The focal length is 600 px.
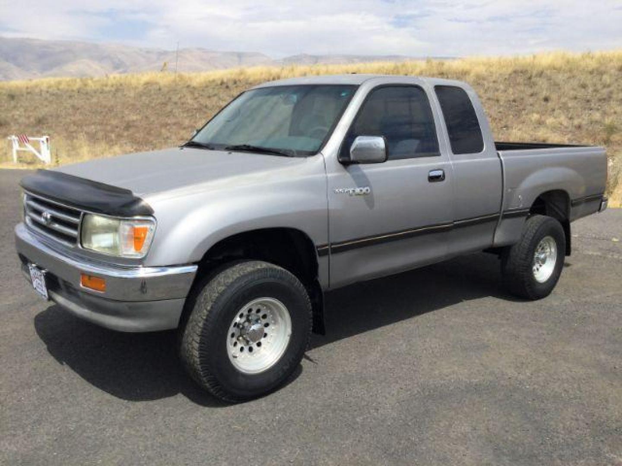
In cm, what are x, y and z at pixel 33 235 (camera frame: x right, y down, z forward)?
(-185, 2, 399)

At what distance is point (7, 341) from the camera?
4500 millimetres

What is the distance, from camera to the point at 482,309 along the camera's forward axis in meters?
5.48

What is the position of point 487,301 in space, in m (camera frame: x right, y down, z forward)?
(1.68, 0.65, 5.73)

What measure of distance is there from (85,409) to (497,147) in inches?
201

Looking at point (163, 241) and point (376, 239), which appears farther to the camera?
point (376, 239)

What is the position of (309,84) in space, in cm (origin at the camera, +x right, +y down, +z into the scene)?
(-2, -118, 477)

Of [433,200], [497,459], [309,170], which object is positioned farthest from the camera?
[433,200]

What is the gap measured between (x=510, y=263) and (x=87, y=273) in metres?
3.82

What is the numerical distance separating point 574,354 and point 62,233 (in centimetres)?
368

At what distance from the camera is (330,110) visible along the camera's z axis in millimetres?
4363

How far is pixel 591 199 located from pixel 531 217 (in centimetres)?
102

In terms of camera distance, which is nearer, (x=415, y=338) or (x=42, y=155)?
(x=415, y=338)

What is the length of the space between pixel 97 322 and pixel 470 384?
2377 millimetres

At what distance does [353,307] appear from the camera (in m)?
5.49

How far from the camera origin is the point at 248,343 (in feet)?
12.3

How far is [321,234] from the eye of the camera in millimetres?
3930

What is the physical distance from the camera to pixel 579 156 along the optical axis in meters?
5.98

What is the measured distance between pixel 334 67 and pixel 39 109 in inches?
694

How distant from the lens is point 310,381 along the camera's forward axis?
3979 mm

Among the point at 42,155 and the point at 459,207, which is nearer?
the point at 459,207

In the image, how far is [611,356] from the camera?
4453 millimetres

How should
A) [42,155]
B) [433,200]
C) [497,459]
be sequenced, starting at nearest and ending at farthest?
[497,459] → [433,200] → [42,155]
